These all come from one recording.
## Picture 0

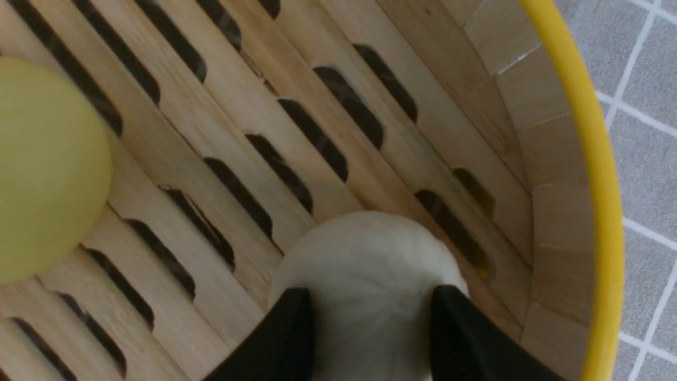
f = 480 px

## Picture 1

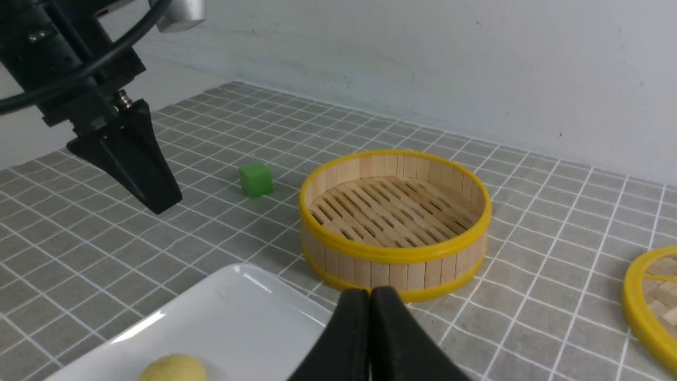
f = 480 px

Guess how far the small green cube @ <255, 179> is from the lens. Approximately 66.9 centimetres.
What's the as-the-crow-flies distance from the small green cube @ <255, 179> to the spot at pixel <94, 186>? About 26.0 centimetres apart.
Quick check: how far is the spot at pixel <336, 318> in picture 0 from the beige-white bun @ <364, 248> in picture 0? roughly 1.8 centimetres
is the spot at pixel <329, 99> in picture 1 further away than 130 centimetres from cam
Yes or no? no
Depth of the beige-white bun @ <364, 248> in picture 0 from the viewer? That's 11.6 centimetres.
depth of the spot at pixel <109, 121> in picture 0 14.3 centimetres from the camera.
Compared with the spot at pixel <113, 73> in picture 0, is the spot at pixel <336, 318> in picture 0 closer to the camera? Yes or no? yes
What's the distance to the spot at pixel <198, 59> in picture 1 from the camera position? It's 119.8 centimetres away.
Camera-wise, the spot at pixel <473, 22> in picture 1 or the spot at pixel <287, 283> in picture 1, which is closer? Should be the spot at pixel <287, 283> in picture 1.
